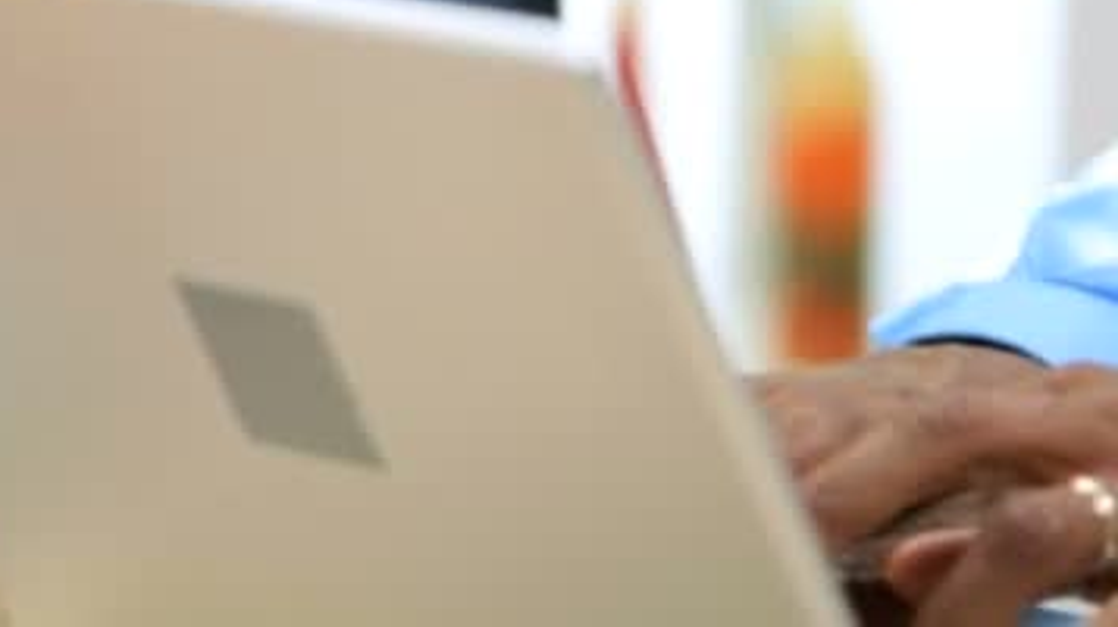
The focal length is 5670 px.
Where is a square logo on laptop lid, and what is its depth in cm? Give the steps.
Pixel: (280, 374)
Endpoints: (192, 280), (371, 468)
Span in pixels = √((371 - 192)² + (468 - 280)²) = 260 px
Actual span ≈ 5.6 cm
Distance = focal length · actual span / span in pixels = 5670 · 5.6 / 260 = 122.1 cm
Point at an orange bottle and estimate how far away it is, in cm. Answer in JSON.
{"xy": [822, 136], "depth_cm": 270.3}
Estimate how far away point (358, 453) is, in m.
1.218
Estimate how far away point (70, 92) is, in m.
1.206
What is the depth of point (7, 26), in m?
1.209
